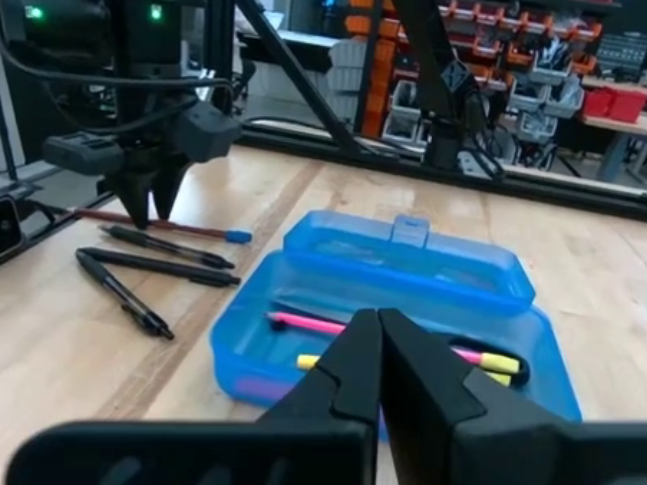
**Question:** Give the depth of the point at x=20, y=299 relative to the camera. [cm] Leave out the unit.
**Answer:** 34.0

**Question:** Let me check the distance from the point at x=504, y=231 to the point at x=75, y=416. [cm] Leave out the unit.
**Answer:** 48.3

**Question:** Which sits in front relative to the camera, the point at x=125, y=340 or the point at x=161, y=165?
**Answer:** point at x=125, y=340

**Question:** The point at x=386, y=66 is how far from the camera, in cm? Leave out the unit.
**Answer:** 234.1

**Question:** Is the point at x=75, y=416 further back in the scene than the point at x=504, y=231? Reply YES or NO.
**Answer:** NO

